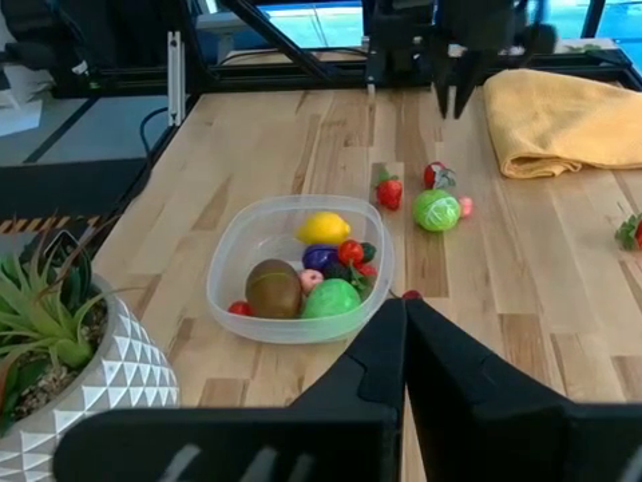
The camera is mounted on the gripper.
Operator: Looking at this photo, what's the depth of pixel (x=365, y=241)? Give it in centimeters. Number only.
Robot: 45.1
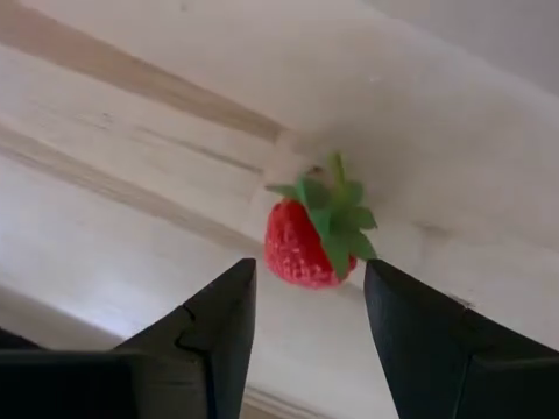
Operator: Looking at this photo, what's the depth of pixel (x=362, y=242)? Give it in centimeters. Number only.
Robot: 13.1
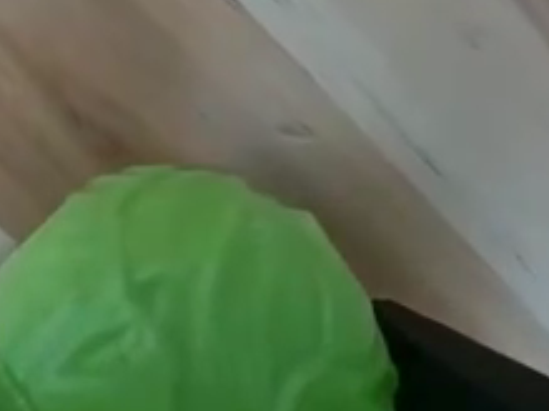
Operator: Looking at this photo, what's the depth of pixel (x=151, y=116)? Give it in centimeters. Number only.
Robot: 10.5
